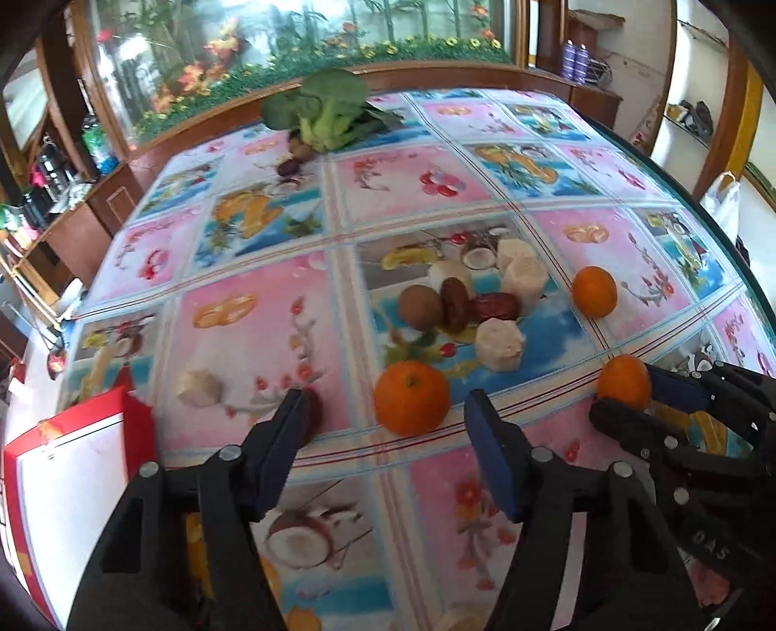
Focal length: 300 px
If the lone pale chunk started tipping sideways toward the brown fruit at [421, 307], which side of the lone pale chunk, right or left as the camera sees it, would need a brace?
right
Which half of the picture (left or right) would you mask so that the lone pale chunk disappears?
left
